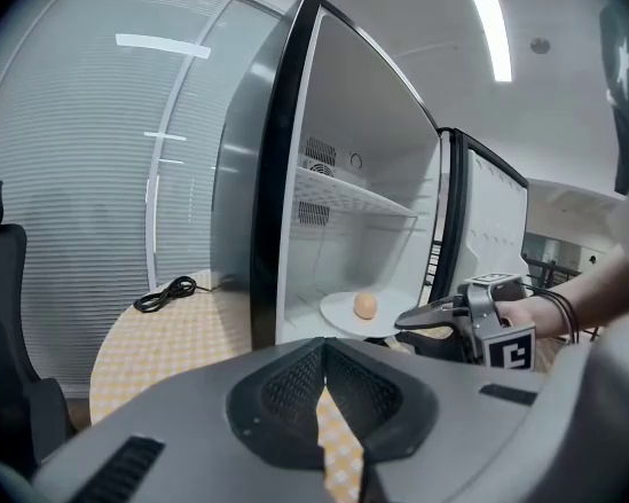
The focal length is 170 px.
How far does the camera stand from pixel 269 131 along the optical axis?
0.108 m

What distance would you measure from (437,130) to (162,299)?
2.446 ft

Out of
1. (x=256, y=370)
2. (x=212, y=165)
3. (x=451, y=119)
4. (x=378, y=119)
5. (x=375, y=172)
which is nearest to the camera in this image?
(x=256, y=370)

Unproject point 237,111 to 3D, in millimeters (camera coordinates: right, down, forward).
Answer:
(-114, -208, 206)

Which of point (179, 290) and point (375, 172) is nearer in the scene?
point (179, 290)

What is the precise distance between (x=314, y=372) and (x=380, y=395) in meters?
0.043

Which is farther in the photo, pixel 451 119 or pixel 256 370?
pixel 451 119

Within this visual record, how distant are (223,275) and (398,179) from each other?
1.464 ft

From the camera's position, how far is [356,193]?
0.233m

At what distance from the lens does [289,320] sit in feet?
0.854

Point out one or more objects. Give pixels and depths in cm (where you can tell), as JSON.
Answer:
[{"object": "coiled black cable", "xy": [167, 296]}, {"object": "plate", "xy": [343, 309], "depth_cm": 30.4}, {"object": "open fridge", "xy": [277, 191], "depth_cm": 11.9}, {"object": "egg", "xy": [364, 305], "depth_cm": 28.4}]

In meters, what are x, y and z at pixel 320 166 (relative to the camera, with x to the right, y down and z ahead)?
(0.012, -0.193, 0.373)

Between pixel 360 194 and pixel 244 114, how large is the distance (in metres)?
0.182

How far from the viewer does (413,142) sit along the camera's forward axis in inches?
13.69

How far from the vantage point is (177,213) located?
2.070 ft

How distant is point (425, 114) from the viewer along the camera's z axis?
0.838 ft

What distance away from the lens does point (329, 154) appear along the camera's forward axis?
15.29 inches

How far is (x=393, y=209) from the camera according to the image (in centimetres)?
32.6
